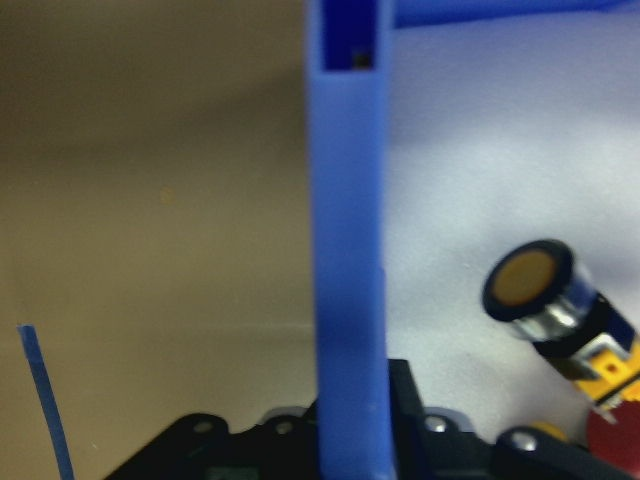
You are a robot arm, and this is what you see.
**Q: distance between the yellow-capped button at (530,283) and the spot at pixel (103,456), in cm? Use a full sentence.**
A string stretched from the yellow-capped button at (530,283) to the spot at pixel (103,456) would measure 26.0 centimeters.

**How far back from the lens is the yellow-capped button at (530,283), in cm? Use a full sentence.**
The distance from the camera to the yellow-capped button at (530,283) comes out to 15.9 centimeters.

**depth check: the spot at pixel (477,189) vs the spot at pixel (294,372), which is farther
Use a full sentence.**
Checking the spot at pixel (477,189) against the spot at pixel (294,372), the farther from the camera turns out to be the spot at pixel (294,372).

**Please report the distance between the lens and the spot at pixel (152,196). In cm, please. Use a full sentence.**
The distance from the camera to the spot at pixel (152,196) comes out to 22.3 centimeters.

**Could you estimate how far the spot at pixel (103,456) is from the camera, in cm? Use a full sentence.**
The estimated depth of the spot at pixel (103,456) from the camera is 27.6 centimeters.

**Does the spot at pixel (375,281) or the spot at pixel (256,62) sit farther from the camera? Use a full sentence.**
Of the spot at pixel (375,281) and the spot at pixel (256,62), the one sitting further away is the spot at pixel (256,62).

